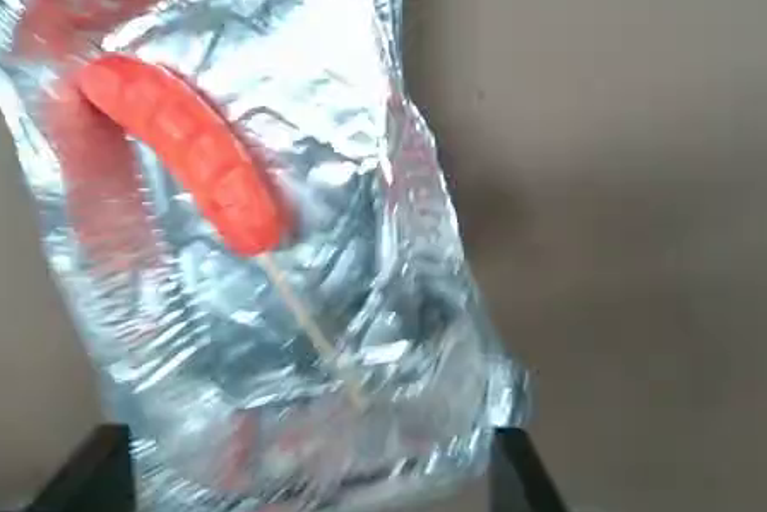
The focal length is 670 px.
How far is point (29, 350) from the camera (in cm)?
29.5
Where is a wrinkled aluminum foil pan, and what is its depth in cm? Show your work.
Pixel: (365, 370)
Edges: (54, 273), (436, 146)
Span in pixels = √((436 − 54)² + (273 − 146)²) = 403 px
Actual span ≈ 14.8 cm
Distance = focal length × actual span / span in pixels = 670 × 14.8 / 403 = 24.6 cm
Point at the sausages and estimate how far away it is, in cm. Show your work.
Pixel: (185, 148)
Edges: (210, 221), (266, 169)
Span in pixels = √((266 − 210)² + (221 − 169)²) = 76 px
Actual span ≈ 3.0 cm
Distance = focal length × actual span / span in pixels = 670 × 3.0 / 76 = 26.4 cm
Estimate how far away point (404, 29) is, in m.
0.26
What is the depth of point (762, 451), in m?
0.29
